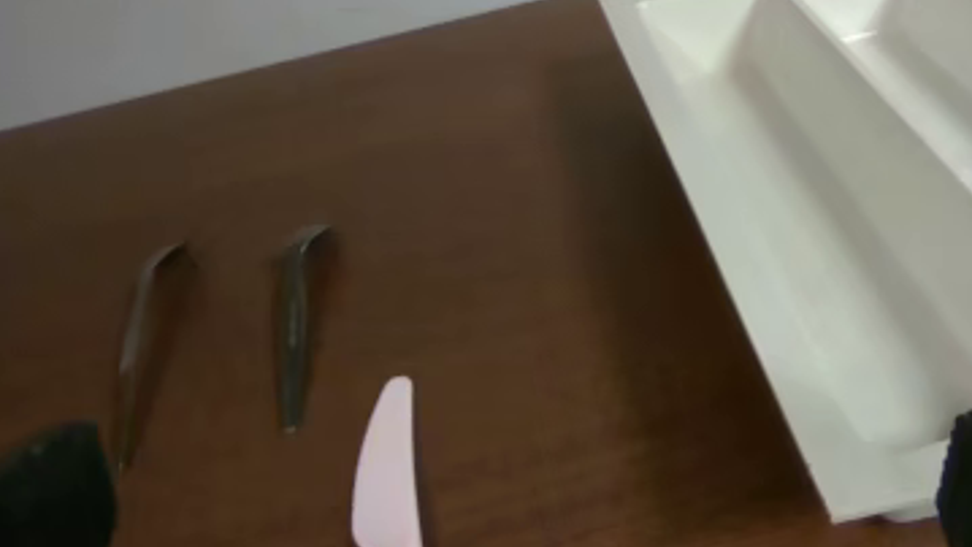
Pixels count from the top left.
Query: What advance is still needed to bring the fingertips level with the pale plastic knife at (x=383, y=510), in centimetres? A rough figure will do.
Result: 14 cm more.
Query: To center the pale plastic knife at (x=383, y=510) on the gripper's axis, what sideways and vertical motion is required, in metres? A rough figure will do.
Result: Move the gripper 0.05 m to the left and 0.16 m down.
